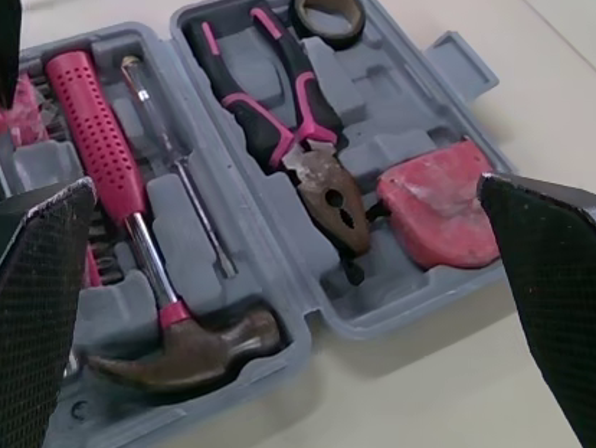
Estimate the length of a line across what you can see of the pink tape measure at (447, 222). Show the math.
Real size ≈ 5.8 cm
Edge pixels: (424, 153), (464, 269)
Size in pixels = √((464 − 424)² + (269 − 153)²) = 123 px
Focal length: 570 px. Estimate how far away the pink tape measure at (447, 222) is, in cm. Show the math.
Depth = focal length × real size / size in pixels = 570 × 5.8 / 123 = 26.9 cm
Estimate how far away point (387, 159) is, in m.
0.276
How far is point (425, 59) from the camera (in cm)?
30.6
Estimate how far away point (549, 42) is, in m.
0.345
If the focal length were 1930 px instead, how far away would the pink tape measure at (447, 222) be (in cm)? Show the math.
Depth = focal length × real size / size in pixels = 1930 × 5.8 / 123 = 91.0 cm
